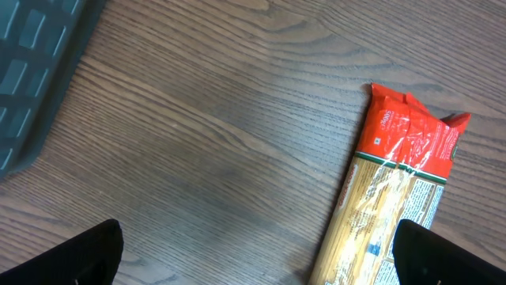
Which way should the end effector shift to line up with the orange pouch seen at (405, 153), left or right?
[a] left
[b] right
b
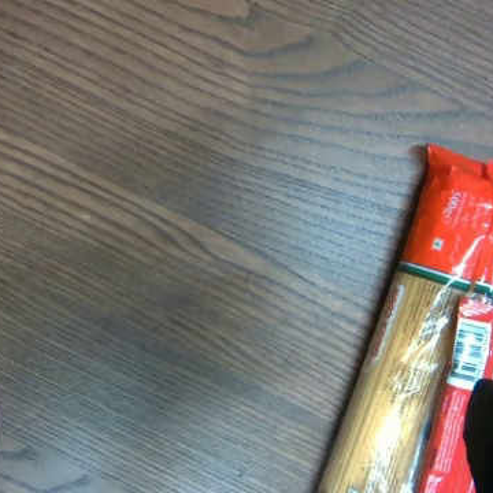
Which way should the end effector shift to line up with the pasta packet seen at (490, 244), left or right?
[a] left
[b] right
b
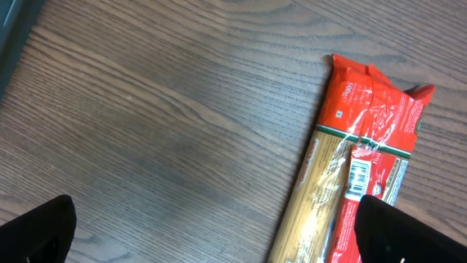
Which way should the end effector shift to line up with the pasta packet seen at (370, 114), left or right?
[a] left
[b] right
b
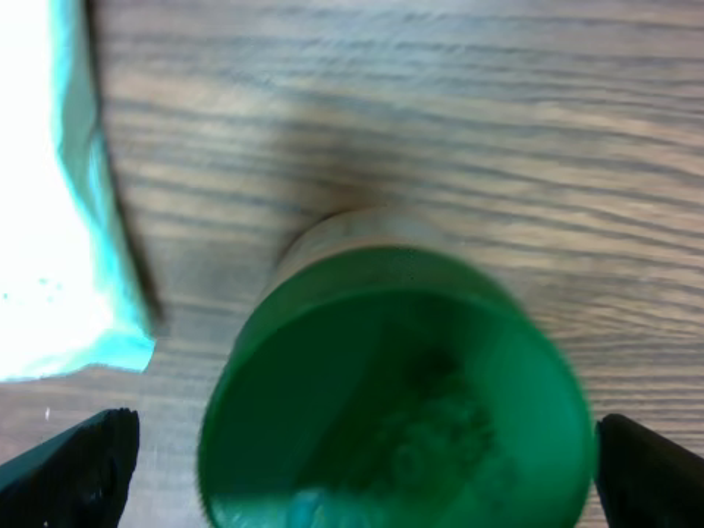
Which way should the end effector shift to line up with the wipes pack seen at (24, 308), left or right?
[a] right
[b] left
b
